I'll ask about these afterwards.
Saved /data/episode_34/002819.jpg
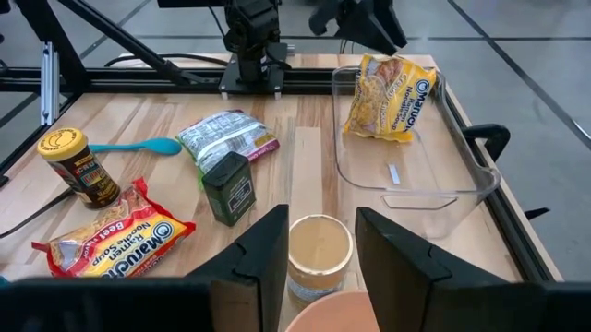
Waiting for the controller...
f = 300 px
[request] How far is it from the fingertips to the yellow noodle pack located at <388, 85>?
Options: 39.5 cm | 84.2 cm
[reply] 39.5 cm
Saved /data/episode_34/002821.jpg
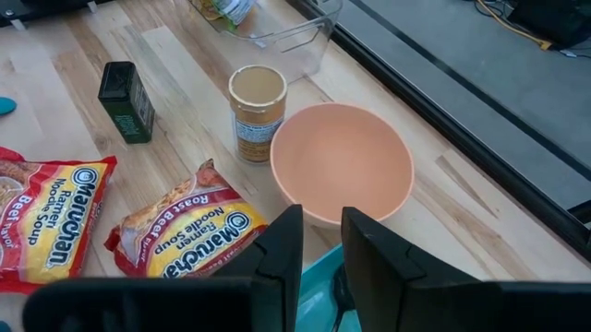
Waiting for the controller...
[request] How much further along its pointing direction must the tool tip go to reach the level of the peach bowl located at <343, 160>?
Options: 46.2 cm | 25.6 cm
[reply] 25.6 cm
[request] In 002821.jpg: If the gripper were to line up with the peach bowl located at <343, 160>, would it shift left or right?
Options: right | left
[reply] right
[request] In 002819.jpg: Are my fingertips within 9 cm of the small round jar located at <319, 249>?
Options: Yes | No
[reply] No
